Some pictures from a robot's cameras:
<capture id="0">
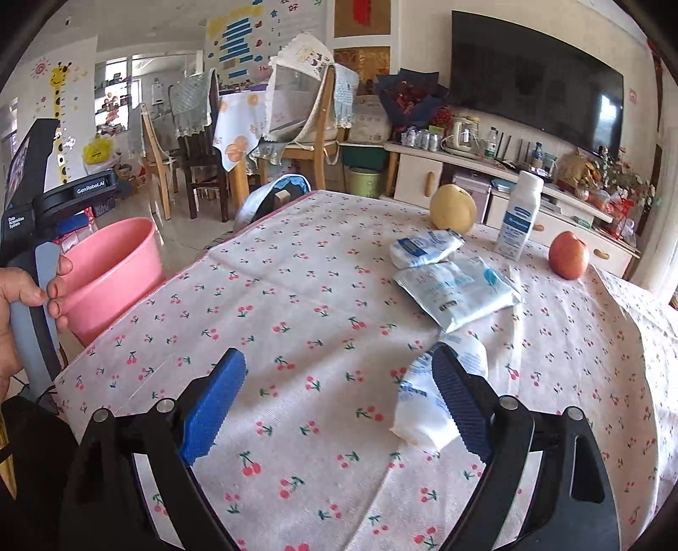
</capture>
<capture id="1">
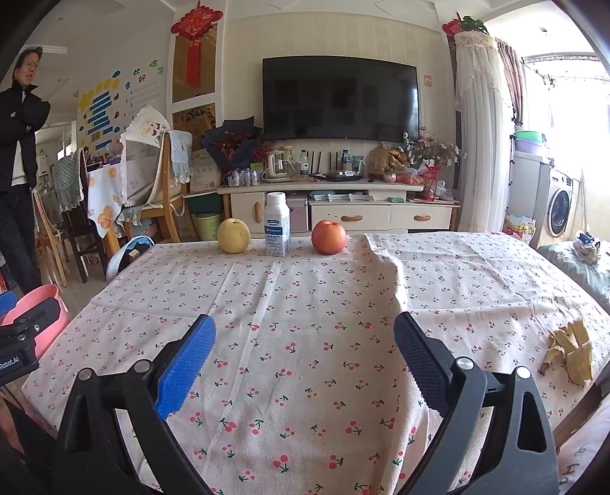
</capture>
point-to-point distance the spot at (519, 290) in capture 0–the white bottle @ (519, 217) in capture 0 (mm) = 114
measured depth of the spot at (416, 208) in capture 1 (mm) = 1535
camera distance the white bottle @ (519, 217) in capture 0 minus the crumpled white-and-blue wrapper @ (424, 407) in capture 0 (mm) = 159
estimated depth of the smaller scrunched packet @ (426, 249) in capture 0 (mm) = 295
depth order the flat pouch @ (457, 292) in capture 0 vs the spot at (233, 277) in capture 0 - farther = spot at (233, 277) in capture 0
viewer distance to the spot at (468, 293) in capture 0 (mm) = 245
